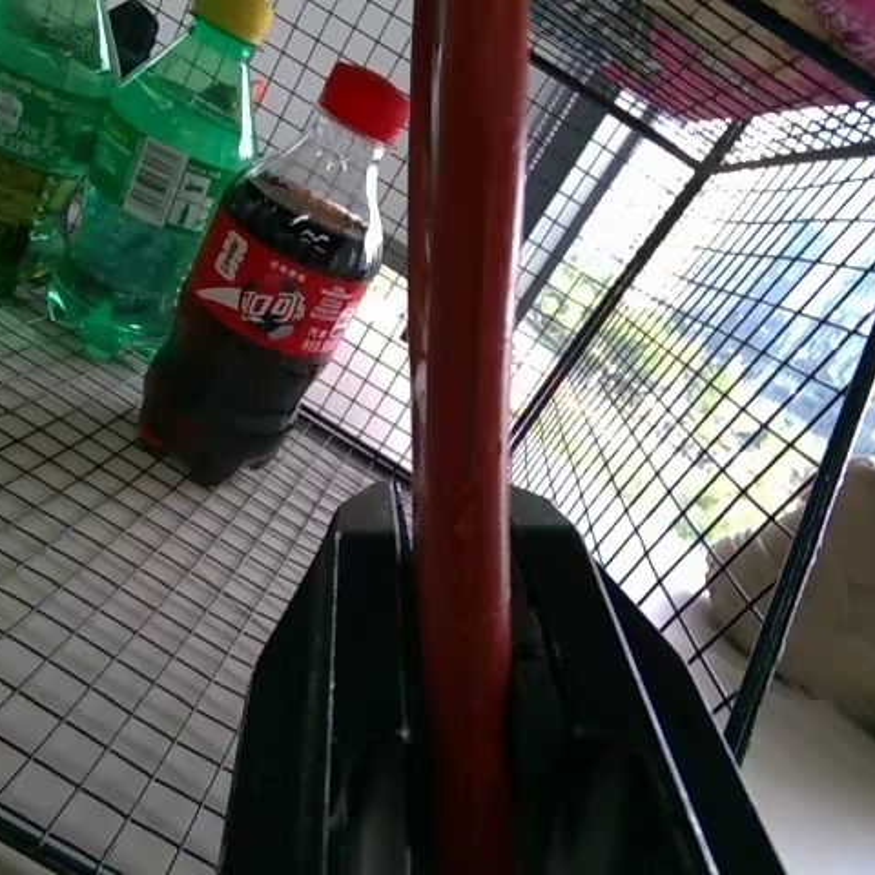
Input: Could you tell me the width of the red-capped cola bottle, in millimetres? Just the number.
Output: 56
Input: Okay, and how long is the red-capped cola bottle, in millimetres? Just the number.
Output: 148
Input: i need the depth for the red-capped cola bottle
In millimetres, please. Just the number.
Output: 238
